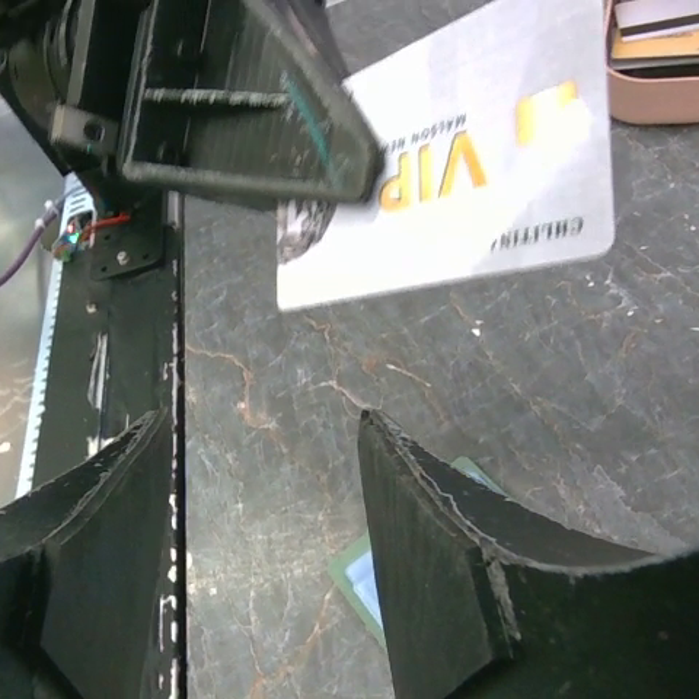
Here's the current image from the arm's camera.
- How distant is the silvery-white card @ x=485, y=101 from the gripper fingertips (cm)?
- Looks like 8 centimeters.
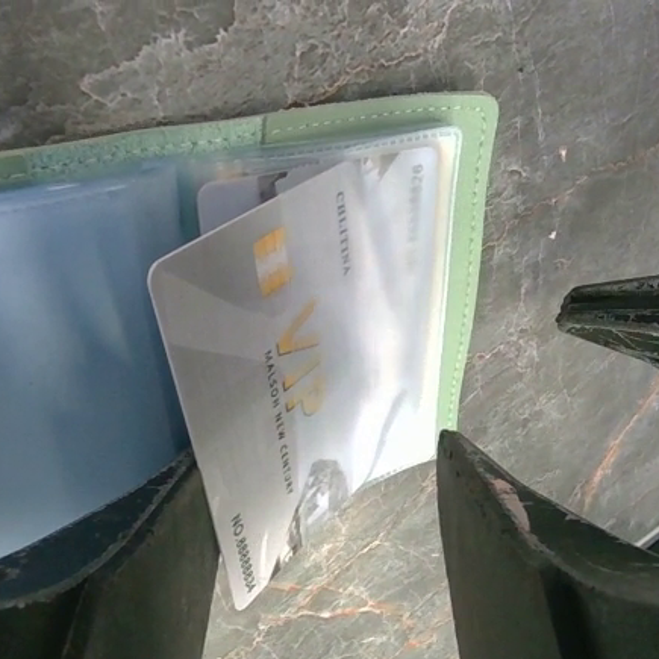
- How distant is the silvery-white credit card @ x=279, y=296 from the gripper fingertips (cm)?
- Looks like 4 centimeters.
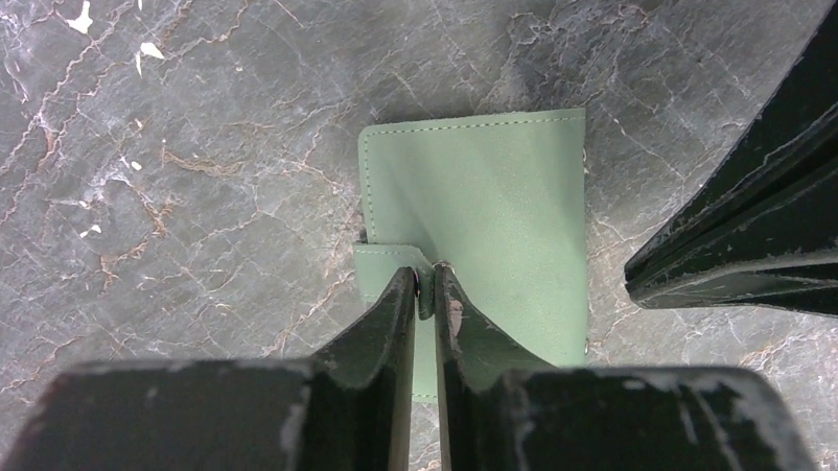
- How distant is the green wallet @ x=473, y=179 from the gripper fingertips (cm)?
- Looks like 4 centimeters.
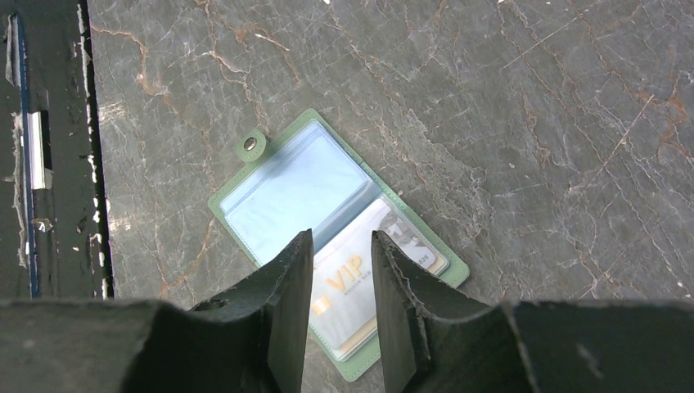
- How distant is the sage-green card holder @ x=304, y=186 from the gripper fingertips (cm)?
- Looks like 10 centimeters.
